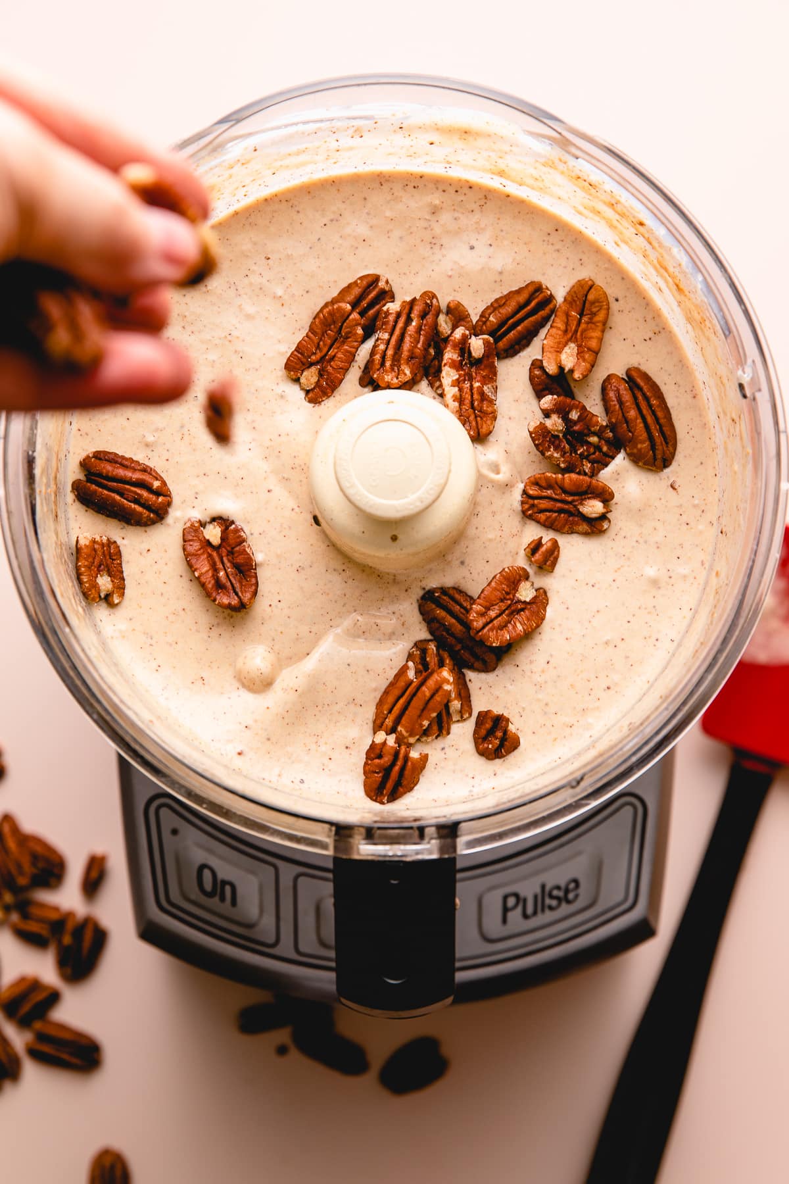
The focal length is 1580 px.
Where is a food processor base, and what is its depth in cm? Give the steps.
Position in the image: (494, 887)
Edge pixels: (135, 896), (655, 892)
Apparent size = √((655 − 135)² + (896 − 892)²) = 520 px
True size ≈ 18.5 cm
Depth = focal length × true size ÷ apparent size = 1580 × 18.5 ÷ 520 = 56.2 cm
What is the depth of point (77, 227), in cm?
34.9
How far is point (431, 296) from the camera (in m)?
0.515
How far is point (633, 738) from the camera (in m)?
0.512
